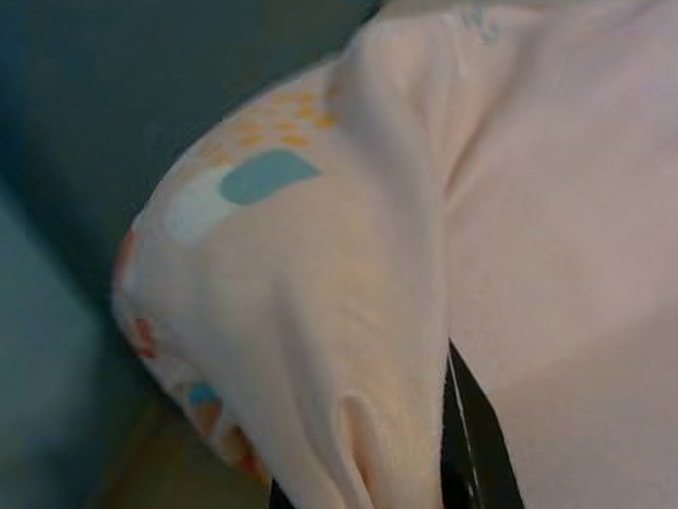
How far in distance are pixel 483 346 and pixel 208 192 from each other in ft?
0.217

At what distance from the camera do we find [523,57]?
0.498 ft

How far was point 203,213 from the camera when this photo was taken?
9.4 centimetres

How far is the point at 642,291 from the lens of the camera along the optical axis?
0.393 ft

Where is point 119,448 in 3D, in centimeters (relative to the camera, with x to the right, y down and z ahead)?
(-38.5, 34.0, 88.3)

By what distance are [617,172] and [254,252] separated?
108mm

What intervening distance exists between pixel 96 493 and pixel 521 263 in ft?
3.183

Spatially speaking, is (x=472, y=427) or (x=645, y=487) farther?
(x=645, y=487)

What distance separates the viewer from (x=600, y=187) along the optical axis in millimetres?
133

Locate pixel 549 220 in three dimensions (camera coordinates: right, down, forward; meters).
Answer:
(0.053, -0.008, 0.126)

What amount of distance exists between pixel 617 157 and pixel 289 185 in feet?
0.321

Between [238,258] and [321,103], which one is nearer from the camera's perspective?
[238,258]

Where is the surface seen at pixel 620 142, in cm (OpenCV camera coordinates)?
(8.0, -3.2, 14.1)

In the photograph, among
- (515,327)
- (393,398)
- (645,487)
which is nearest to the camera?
(393,398)

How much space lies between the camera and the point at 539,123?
5.52 inches

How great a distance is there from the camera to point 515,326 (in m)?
0.111

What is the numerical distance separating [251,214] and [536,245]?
7.2 cm

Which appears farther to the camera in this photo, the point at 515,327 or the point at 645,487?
the point at 515,327

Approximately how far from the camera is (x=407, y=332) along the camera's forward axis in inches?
2.81

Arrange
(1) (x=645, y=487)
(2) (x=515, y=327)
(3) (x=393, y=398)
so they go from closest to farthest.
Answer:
(3) (x=393, y=398), (1) (x=645, y=487), (2) (x=515, y=327)

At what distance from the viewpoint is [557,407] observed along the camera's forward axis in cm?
10.1

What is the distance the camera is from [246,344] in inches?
2.73

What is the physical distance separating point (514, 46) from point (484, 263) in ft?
0.255
